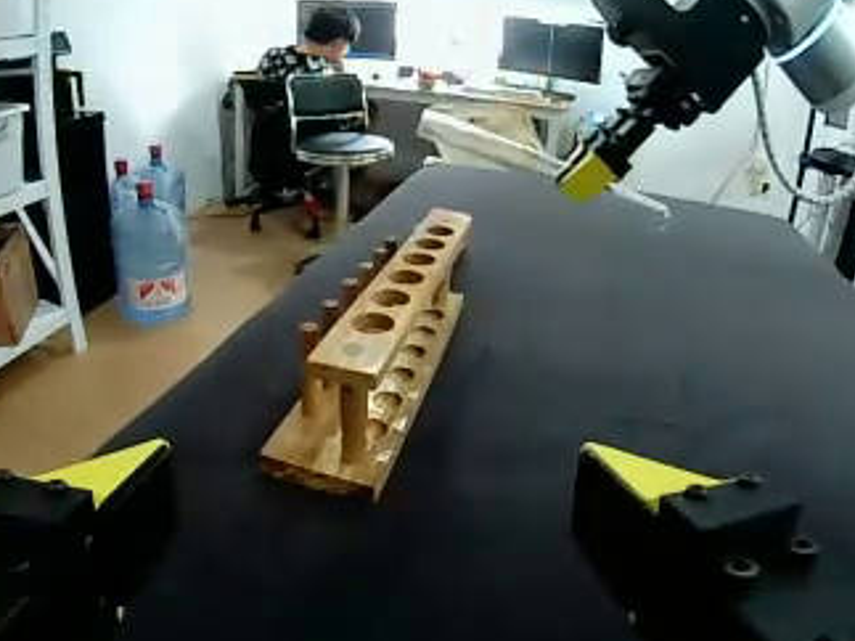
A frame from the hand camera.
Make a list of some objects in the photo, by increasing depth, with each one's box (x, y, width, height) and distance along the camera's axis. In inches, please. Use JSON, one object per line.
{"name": "wooden test tube rack", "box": [262, 209, 209, 289], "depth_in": 10.6}
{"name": "blue water jug", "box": [114, 180, 77, 146], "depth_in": 68.8}
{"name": "office chair", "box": [289, 74, 105, 164], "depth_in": 84.2}
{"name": "blue water jug", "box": [138, 143, 50, 74], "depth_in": 89.7}
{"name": "computer monitor", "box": [551, 24, 55, 61], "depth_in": 98.3}
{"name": "office chair", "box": [241, 79, 79, 159], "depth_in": 100.3}
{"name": "computer monitor", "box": [498, 16, 55, 61], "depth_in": 101.9}
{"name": "computer monitor", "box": [296, 0, 101, 61], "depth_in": 105.3}

